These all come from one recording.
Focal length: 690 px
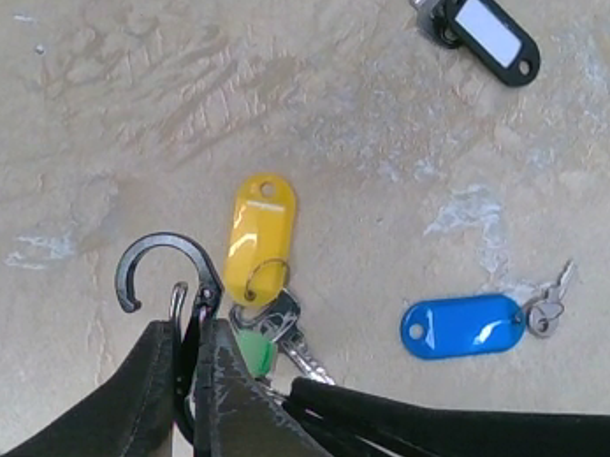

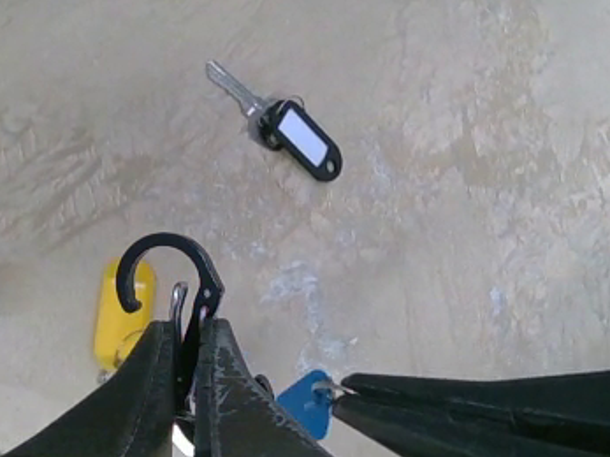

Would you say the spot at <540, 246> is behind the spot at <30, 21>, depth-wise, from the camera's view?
Yes
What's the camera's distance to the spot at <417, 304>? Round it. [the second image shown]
Roughly 14 in
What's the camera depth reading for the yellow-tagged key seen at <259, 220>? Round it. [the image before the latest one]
Roughly 10 in
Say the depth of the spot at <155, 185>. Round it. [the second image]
Roughly 12 in
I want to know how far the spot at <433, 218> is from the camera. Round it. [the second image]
Roughly 15 in
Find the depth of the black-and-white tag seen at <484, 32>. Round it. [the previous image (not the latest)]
Roughly 11 in
